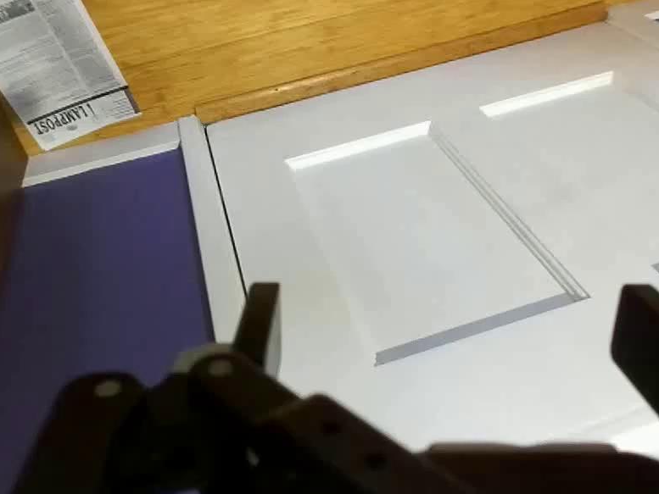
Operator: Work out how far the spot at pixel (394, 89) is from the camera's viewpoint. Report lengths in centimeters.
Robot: About 128.4 cm
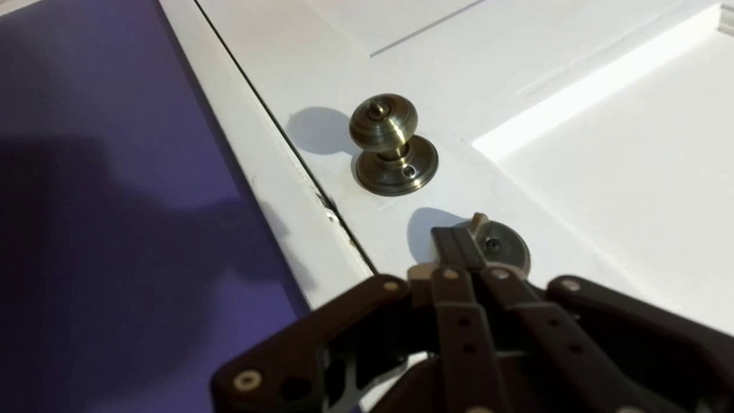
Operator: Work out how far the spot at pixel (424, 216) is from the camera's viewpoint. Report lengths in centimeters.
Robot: About 31.9 cm
